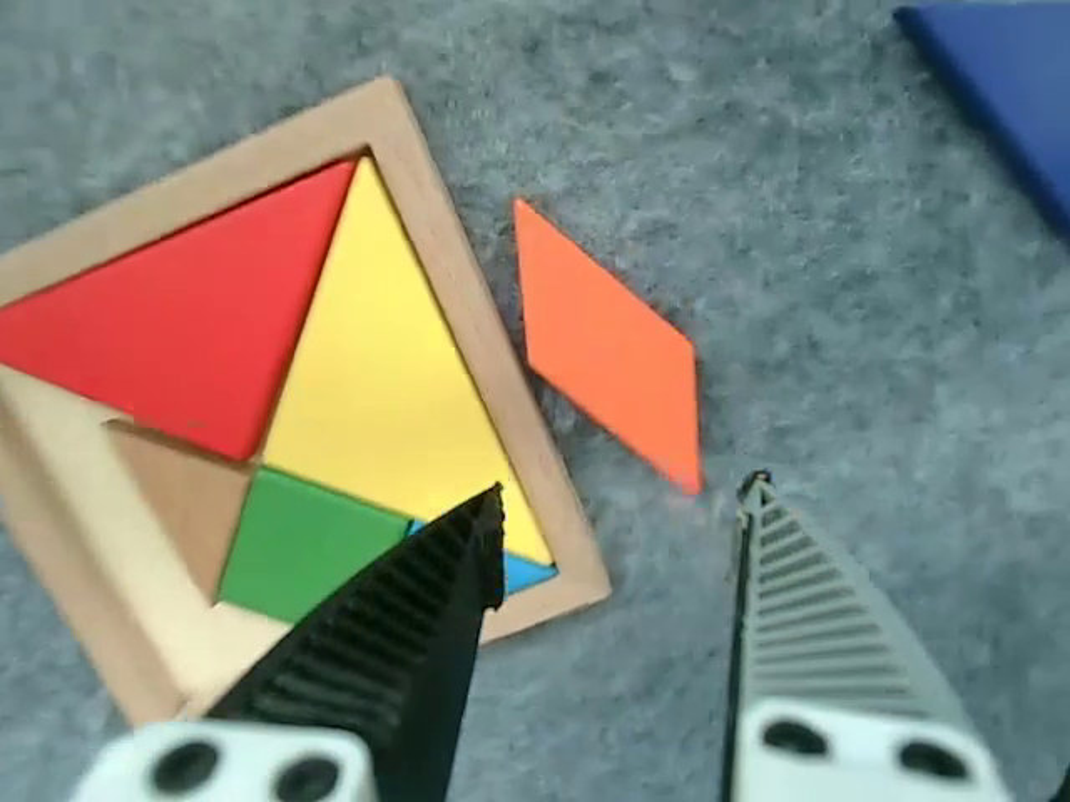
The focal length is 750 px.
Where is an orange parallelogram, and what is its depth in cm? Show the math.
Pixel: (611, 343)
Endpoints: (566, 395), (644, 301)
Apparent size = √((644 - 566)² + (395 - 301)²) = 122 px
Physical size ≈ 2.6 cm
Distance = focal length · physical size / apparent size = 750 · 2.6 / 122 = 16.0 cm
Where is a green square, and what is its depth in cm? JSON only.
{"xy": [310, 542], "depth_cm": 16.7}
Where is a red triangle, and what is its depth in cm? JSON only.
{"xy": [186, 326], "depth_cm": 15.6}
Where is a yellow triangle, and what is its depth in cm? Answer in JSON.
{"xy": [387, 376], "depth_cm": 15.9}
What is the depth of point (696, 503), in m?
0.173
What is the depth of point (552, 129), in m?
0.155
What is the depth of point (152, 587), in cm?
17.8
